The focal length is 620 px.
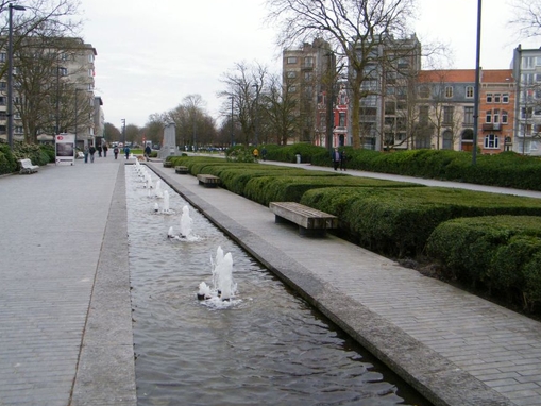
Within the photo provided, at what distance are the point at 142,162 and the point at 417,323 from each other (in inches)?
1978

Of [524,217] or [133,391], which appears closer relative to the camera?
[133,391]

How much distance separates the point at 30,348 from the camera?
4794 millimetres

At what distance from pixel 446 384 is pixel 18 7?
30.7m

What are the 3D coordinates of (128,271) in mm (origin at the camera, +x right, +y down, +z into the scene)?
(-1764, 849, 7598)

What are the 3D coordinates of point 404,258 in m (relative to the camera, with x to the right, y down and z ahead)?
(1.91, 0.80, 8.85)

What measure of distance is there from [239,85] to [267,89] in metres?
3.26

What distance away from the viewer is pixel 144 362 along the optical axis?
4814 millimetres

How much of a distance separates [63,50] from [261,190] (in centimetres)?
2954

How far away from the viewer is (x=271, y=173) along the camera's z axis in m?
19.6

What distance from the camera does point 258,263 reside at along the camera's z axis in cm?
873

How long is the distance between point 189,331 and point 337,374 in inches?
60.5

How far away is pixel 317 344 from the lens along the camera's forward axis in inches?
209

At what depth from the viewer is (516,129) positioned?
73.2 m

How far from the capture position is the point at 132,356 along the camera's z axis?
15.2 ft

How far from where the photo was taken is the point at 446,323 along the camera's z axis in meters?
5.67

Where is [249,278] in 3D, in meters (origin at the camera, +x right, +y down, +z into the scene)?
(-0.27, 0.95, 7.72)

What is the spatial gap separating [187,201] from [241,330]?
1234cm

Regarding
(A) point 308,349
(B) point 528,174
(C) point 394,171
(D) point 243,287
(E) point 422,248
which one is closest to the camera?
(A) point 308,349

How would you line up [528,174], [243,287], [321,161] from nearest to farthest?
1. [243,287]
2. [528,174]
3. [321,161]

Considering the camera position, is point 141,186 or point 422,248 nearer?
point 422,248

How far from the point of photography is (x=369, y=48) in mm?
37090
